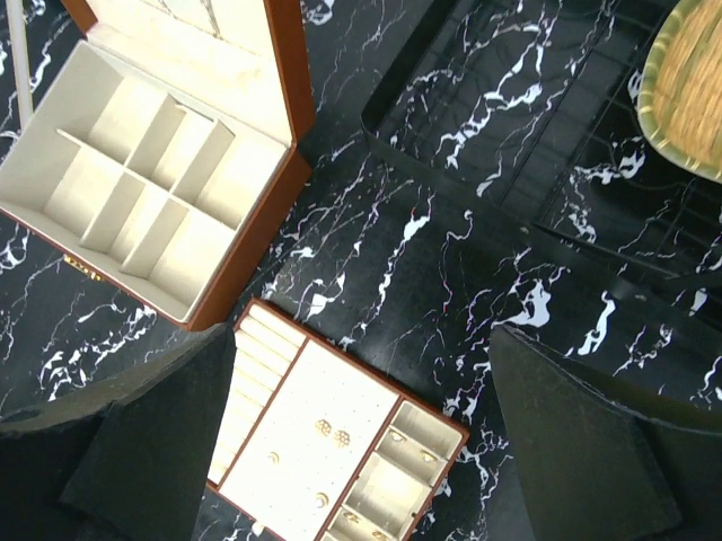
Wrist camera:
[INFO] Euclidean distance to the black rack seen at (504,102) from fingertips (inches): 13
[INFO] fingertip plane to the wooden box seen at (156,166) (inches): 11
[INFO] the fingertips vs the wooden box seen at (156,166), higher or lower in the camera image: lower
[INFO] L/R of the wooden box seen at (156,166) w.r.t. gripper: left
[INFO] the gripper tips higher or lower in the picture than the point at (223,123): lower
